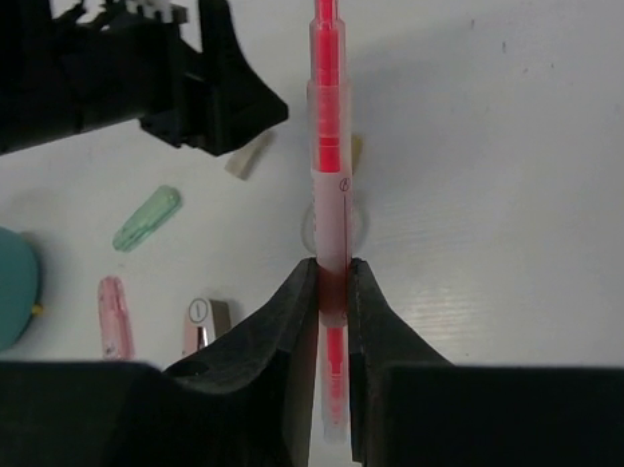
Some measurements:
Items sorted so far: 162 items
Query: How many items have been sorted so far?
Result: So far, 162 items have been sorted.
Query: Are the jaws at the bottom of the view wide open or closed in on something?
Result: They are closed in on something.
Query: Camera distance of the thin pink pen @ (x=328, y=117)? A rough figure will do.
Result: It's 124 mm away.
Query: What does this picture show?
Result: A wrist-camera view shows black gripper jaws around a long pink and clear object above a pale surface with several small items on it, and another black gripper at the upper left.
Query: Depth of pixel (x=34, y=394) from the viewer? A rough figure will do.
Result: Depth: 35 mm.
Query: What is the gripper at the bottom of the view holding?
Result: A long pink and clear stick-like object.
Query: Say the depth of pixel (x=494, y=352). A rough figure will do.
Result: Pixel (x=494, y=352) sits about 366 mm away.
